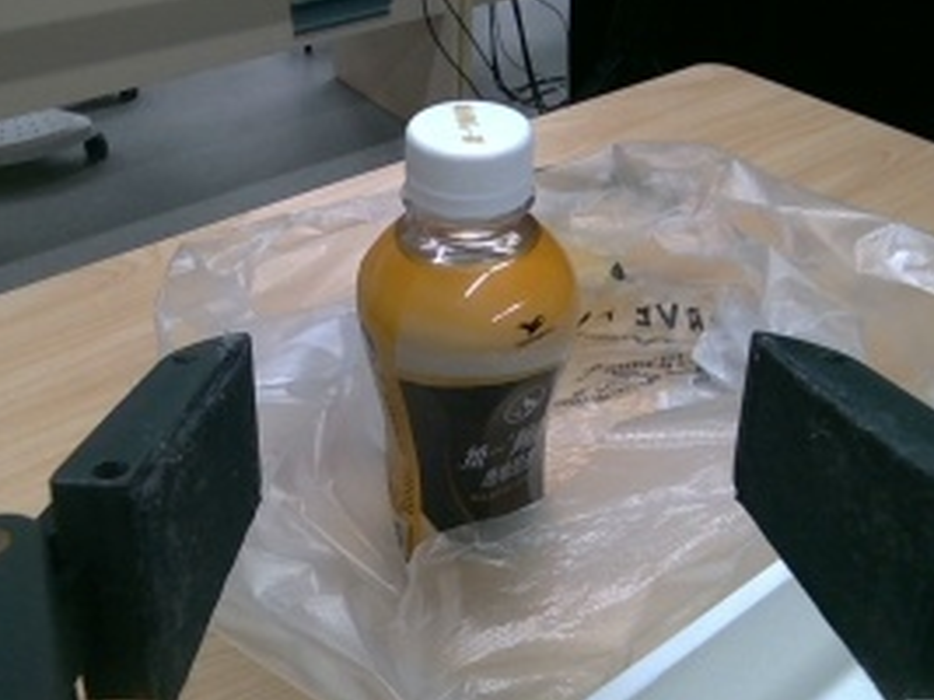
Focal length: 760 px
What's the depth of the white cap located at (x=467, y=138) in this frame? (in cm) 16.9 cm
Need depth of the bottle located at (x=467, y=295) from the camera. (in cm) 17.9 cm
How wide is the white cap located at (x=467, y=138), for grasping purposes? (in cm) 2.7 cm
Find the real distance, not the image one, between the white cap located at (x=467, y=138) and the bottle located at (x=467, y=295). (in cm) 3.6 cm
